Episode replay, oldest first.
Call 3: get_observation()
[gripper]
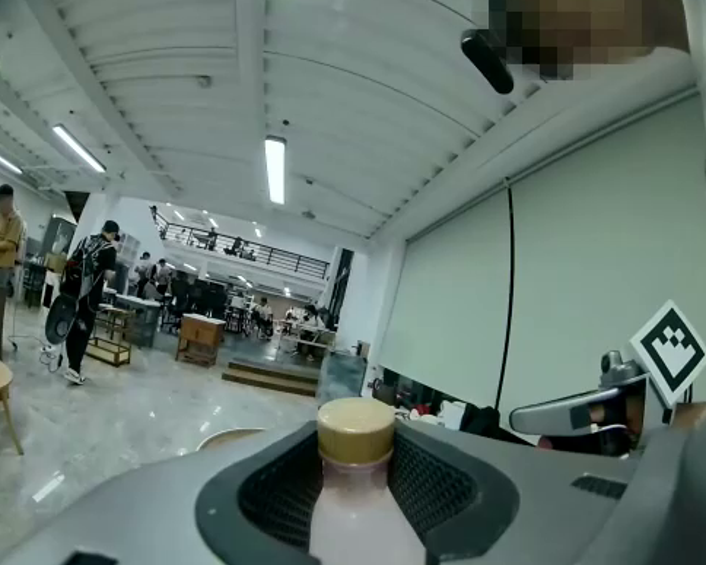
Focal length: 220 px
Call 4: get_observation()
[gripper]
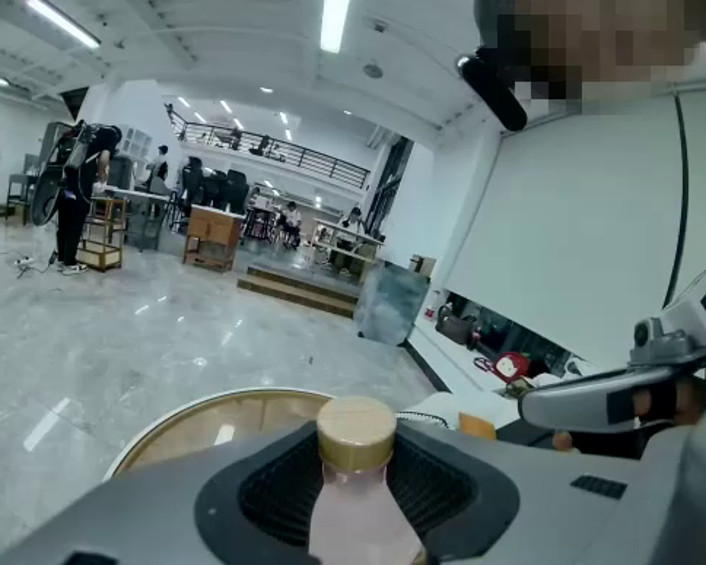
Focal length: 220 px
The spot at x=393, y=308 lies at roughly 2.1 m from the camera.
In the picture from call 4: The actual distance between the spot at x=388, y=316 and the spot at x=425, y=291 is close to 0.4 m.
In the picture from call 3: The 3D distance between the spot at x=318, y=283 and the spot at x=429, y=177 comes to 3.4 m.
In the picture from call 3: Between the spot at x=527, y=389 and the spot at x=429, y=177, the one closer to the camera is the spot at x=527, y=389.
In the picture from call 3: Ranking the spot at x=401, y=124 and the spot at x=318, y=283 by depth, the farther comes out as the spot at x=318, y=283.
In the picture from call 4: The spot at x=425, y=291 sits 2.1 m from the camera.
